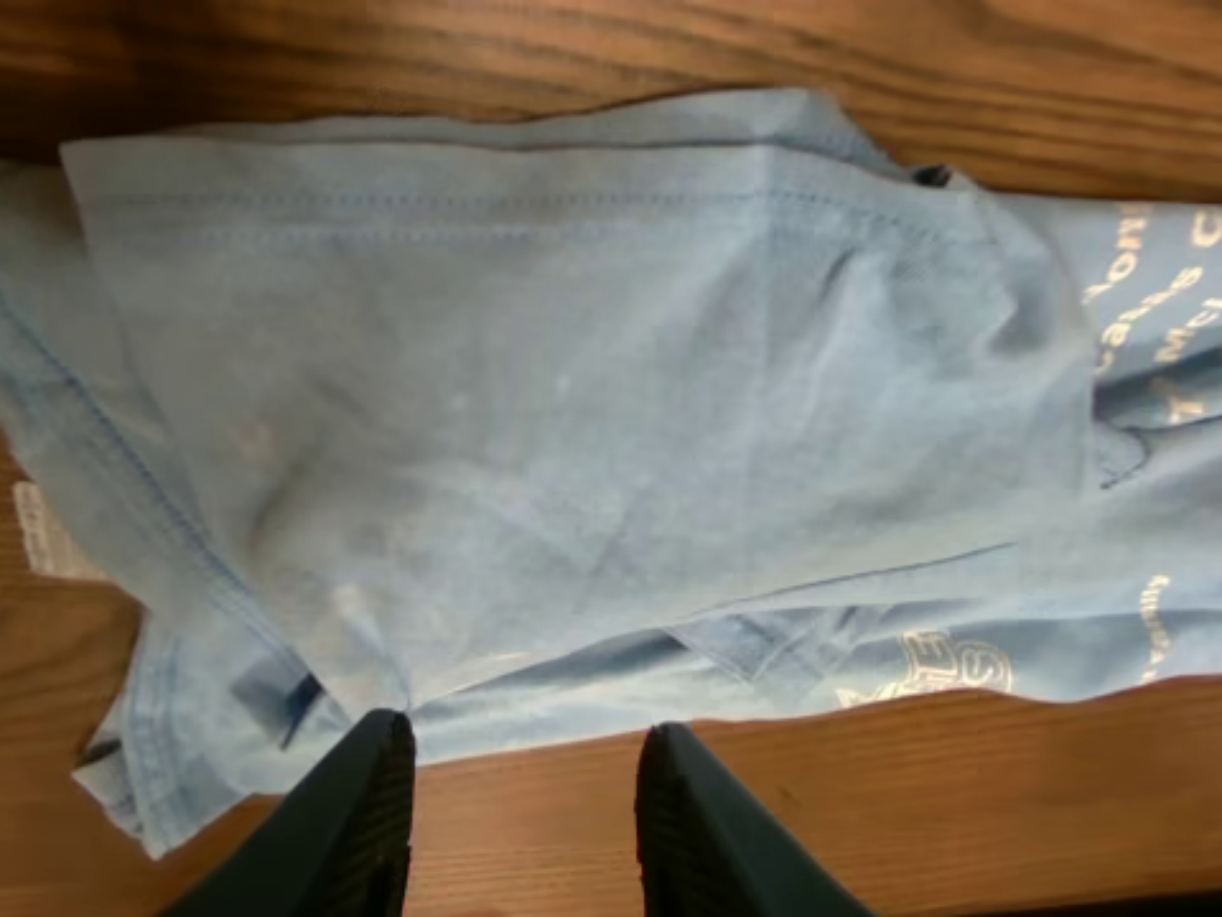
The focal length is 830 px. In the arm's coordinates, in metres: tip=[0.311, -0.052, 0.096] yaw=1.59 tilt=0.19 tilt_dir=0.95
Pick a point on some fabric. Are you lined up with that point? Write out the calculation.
Fabric: at (589, 424)
Where the gripper would land: (460, 383)
Error right in the image ≈ 0.028 m
Error up in the image ≈ -0.011 m
Image right, in the arm's axes = (cos(yaw), sin(yaw)) = (cos(1.59), sin(1.59)) = (-0.019, 1.000)
Image up, in the arm's axes = (-sin(yaw), cos(yaw)) = (-1.000, -0.019)
Move = error right × image right + error up × image up = 0.028 × (-0.019, 1.000) + (-0.011) × (-1.000, -0.019) = (0.010, 0.028) m
New position = tip + move = (0.311, -0.052) + (0.010, 0.028) = (0.321, -0.024) m
Distance to move = √(0.010² + 0.028²) = 0.030 m
Lined up (within 0.02 m)? 0.030 ≥ 0.02, so no
